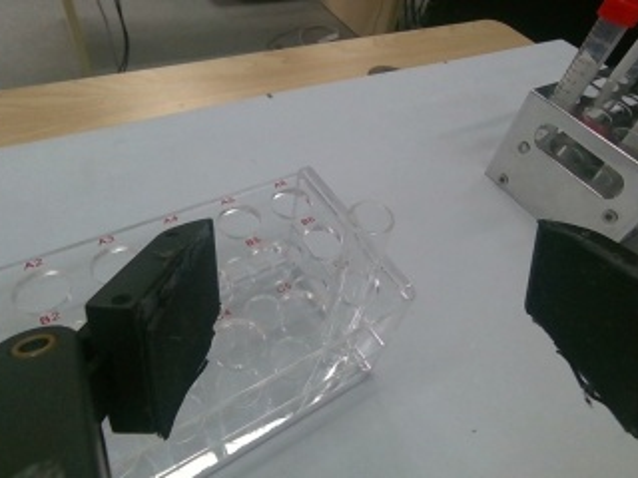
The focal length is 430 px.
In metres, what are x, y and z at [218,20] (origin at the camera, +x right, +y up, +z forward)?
(-0.449, 0.976, 1.936)

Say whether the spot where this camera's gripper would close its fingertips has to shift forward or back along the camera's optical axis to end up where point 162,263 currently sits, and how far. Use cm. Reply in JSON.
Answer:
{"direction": "back", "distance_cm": 3.6}

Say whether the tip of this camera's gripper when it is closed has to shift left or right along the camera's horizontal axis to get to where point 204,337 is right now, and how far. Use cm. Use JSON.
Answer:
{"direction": "left", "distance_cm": 3.6}

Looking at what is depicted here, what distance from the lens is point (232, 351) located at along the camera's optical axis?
0.14m

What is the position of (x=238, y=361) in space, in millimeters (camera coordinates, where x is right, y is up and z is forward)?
(-25, -39, 137)

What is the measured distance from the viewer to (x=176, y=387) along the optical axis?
7.6 centimetres

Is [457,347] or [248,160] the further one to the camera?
[248,160]

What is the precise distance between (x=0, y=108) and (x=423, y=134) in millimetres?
333

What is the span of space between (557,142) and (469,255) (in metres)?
0.10

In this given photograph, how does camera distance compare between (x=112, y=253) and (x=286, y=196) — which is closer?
(x=112, y=253)

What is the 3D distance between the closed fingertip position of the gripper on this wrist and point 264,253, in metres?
0.07

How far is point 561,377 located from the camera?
0.23 m

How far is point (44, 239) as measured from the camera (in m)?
0.24

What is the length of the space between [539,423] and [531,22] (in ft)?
4.00

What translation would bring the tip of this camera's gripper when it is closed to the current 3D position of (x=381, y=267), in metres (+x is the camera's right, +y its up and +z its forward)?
(0.012, -0.009, 0.057)

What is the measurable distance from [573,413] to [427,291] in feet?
0.31

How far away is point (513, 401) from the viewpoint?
8.48 inches

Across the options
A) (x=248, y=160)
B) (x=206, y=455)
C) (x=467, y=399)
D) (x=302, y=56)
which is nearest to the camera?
(x=206, y=455)

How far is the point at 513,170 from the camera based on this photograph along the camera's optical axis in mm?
308

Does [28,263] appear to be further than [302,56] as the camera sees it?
No

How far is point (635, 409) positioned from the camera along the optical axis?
68mm

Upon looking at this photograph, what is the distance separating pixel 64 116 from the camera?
34.1 centimetres

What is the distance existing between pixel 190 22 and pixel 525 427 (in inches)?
82.09

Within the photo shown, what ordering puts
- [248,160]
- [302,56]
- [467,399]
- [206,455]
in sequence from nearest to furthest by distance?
1. [206,455]
2. [467,399]
3. [248,160]
4. [302,56]

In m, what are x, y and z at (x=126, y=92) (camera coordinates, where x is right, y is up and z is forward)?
(-0.164, 0.125, 0.373)

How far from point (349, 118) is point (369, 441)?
0.25 meters

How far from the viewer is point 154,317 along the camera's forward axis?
6.7 centimetres
